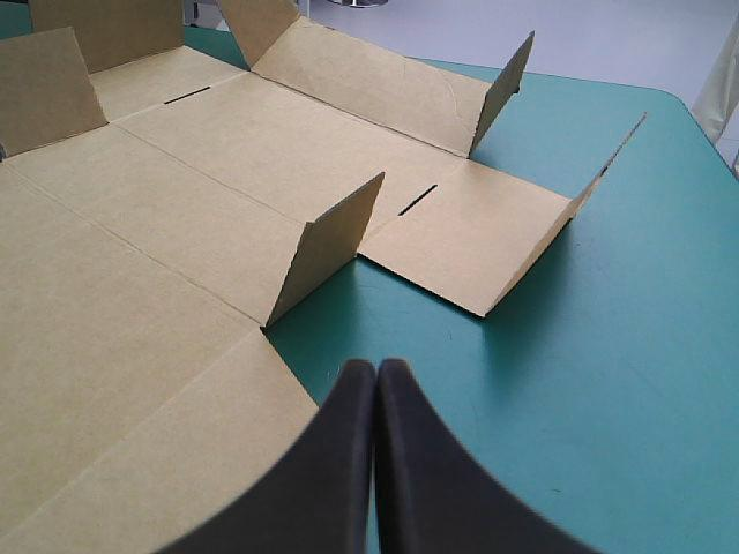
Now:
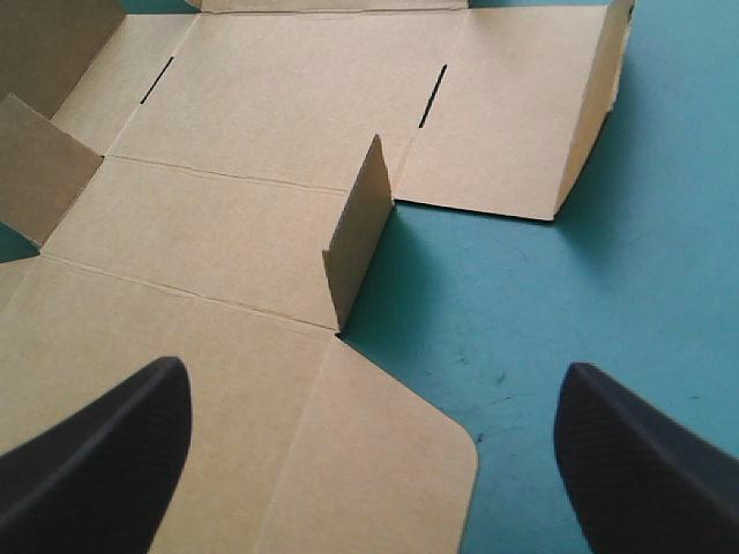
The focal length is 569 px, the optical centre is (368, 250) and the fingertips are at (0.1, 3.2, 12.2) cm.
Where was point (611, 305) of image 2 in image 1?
[509, 395]
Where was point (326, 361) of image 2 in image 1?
[240, 344]
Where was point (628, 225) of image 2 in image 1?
[542, 345]
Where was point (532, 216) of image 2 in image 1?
[468, 308]
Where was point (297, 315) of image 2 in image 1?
[230, 300]
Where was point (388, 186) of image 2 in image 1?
[360, 237]
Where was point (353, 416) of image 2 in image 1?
[244, 396]
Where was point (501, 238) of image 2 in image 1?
[436, 315]
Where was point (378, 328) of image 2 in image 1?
[301, 338]
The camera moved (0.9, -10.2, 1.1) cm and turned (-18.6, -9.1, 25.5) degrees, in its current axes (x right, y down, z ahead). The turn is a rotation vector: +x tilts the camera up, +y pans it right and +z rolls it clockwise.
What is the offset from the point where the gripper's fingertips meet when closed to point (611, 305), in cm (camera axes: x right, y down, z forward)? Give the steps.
Same point in image 1: (509, 395)
Lens distortion: small
With the camera's turn undone = (509, 395) rotated by (18.6, 9.1, -25.5) degrees = (616, 117)
Disparity in y = 117 - 305 = -188 px
Pixels from centre = 117 - 250 = -133 px
Depth = (focal length * move down - pixels from centre * move ahead) / disparity = (569 * (-10.2) - (-133) * 1.1) / (-188) = (-5803.8 - (-146.3)) / (-188) = -5657.5 / (-188) = 30.1 cm
Right of the camera = (x - centre x) * depth / focal length = (611 - 368) * 30.1 / 569 = 12.9 cm
Down from the camera = (y - centre y) * depth / focal length = (305 - 250) * 30.1 / 569 = 2.9 cm
Offset = (right, down, depth) - fingertips = (12.9, 2.9, 30.1) - (0.1, 3.2, 12.2) = (12.8, -0.3, 17.9) cm
Is that point where the fingertips would close? no
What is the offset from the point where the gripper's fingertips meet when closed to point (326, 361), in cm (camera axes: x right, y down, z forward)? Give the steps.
Same point in image 1: (240, 344)
Lens distortion: small
With the camera's turn undone = (240, 344) rotated by (18.6, 9.1, -25.5) degrees = (342, 188)
Disparity in y = 188 - 361 = -173 px
Pixels from centre = 188 - 250 = -62 px
Depth = (focal length * move down - pixels from centre * move ahead) / disparity = (569 * (-10.2) - (-62) * 1.1) / (-173) = (-5803.8 - (-68.2)) / (-173) = -5735.6 / (-173) = 33.2 cm
Right of the camera = (x - centre x) * depth / focal length = (326 - 368) * 33.2 / 569 = -2.5 cm
Down from the camera = (y - centre y) * depth / focal length = (361 - 250) * 33.2 / 569 = 6.5 cm
Offset = (right, down, depth) - fingertips = (-2.5, 6.5, 33.2) - (0.1, 3.2, 12.2) = (-2.6, 3.3, 21.0) cm
Is that point where the fingertips would close? no
